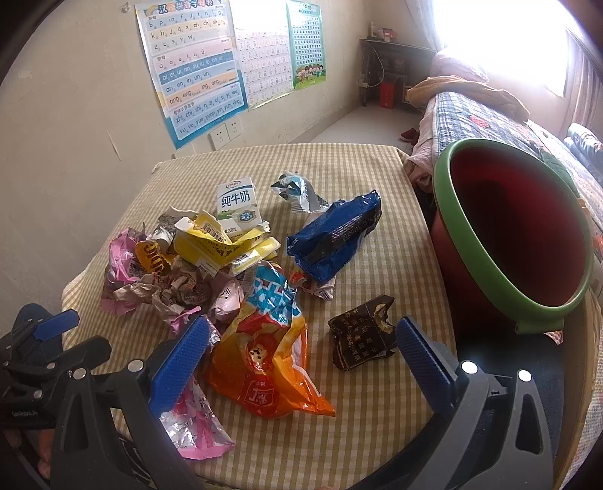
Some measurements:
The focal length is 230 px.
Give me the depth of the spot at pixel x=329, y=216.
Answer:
About 22.3 centimeters.
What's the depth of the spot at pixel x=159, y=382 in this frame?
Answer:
About 5.9 centimeters.
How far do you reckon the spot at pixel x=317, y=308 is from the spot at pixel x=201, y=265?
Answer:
About 12.1 centimeters.
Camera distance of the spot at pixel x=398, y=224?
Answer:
About 28.2 centimeters.
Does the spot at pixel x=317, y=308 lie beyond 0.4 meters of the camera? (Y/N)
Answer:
N.
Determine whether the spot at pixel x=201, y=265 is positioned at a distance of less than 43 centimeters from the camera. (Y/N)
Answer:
Y.
